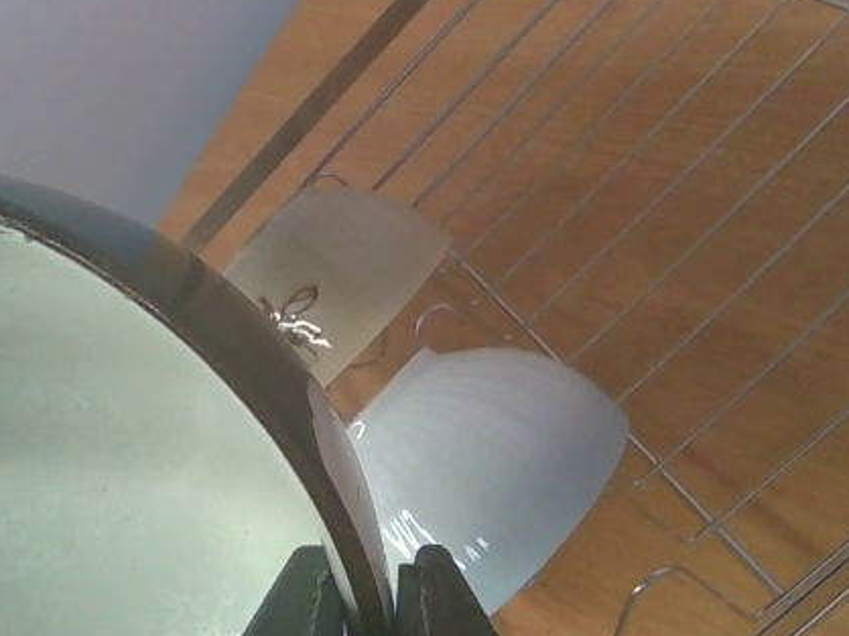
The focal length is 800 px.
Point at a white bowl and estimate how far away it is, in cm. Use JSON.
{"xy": [486, 450], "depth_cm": 23.1}
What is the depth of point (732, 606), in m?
0.279
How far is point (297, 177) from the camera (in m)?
0.577
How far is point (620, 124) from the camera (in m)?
0.411
